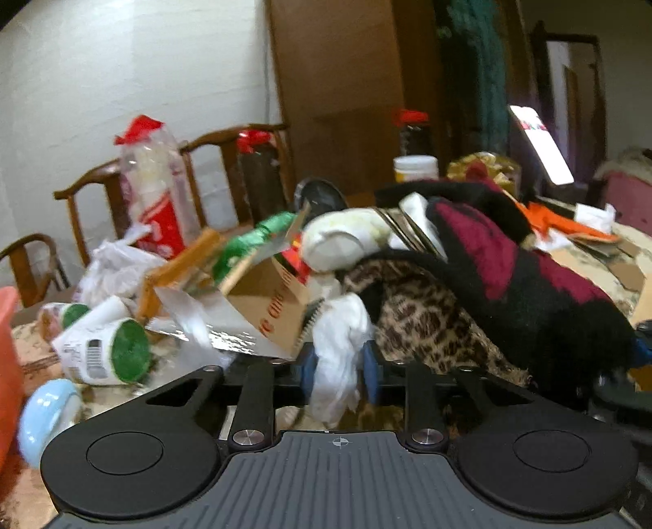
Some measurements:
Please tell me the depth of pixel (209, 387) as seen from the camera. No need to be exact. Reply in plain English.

Depth: 8 cm.

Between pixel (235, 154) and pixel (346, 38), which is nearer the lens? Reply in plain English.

Pixel (346, 38) is in front.

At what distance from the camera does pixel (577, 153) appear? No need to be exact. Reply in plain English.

Depth: 218 cm.

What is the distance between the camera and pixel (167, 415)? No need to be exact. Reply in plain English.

That's 6 cm.

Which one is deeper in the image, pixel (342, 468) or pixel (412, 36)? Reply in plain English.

Pixel (412, 36) is the more distant one.

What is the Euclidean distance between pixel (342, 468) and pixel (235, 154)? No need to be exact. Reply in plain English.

That's roughly 119 cm.

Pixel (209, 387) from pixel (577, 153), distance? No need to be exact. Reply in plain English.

Close to 346 cm.

